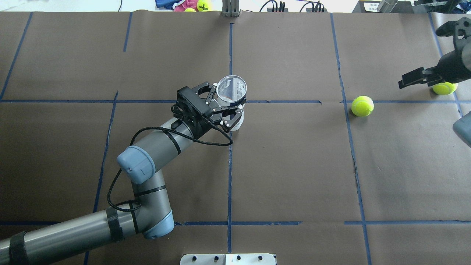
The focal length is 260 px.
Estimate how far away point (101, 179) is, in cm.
79.6
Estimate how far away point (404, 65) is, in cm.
95.4
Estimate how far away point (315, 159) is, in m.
0.826
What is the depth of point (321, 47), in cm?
98.1
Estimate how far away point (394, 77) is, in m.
0.938
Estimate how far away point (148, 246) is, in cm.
73.1
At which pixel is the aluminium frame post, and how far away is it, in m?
(230, 8), 0.991 m
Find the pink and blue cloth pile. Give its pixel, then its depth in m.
(175, 5), 1.159 m
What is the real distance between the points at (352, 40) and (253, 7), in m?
0.471
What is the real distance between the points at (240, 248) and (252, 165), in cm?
24.5
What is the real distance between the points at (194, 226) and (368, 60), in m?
0.849
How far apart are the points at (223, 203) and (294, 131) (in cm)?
32.9
